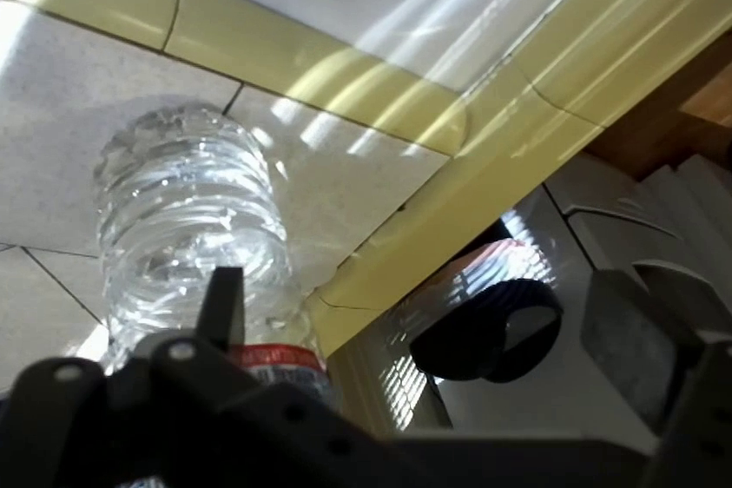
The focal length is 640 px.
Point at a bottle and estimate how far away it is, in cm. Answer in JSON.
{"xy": [188, 221], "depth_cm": 19.5}
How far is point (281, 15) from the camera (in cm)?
22.5
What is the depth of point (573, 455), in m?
0.092
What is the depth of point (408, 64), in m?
0.260
